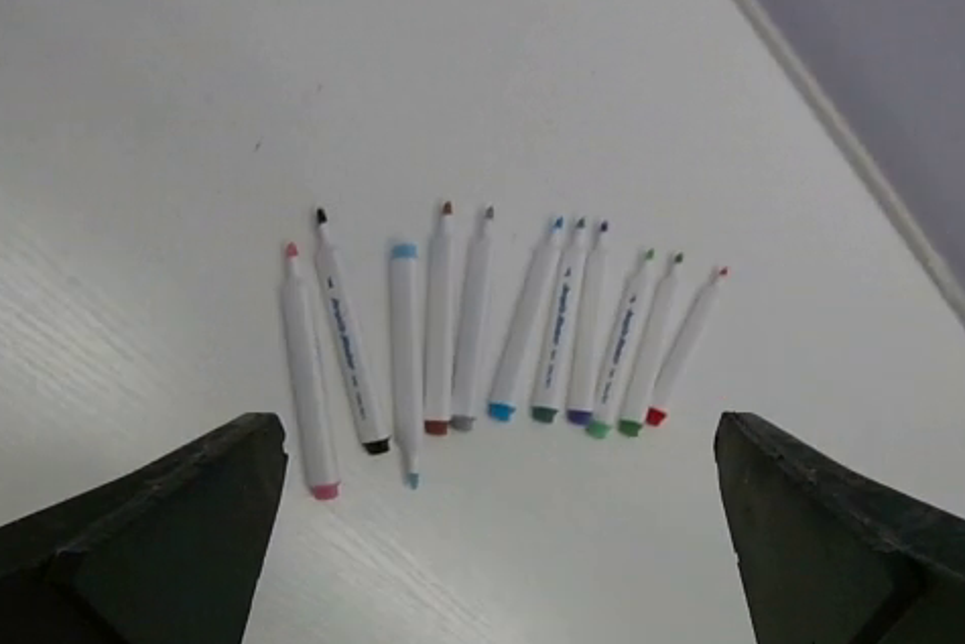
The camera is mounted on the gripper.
Where in the image do you see any pens, and how far from the camera (in cm)? (474, 332), 38.4 centimeters
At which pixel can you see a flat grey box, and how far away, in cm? I can't spot any flat grey box.
